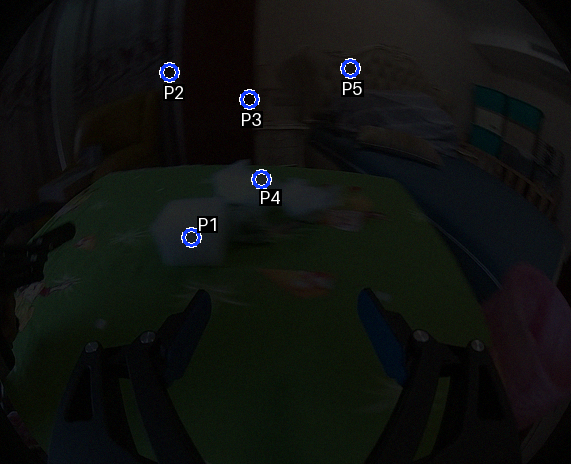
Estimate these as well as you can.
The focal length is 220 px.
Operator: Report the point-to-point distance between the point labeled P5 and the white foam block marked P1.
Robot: 213.2cm
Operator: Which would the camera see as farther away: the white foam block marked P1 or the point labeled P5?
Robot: The point labeled P5
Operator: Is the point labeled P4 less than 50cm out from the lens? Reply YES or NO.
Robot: YES
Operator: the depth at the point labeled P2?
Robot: 120.1cm
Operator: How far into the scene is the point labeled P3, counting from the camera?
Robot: 66.6cm
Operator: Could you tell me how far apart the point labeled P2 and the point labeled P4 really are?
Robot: 176.8cm
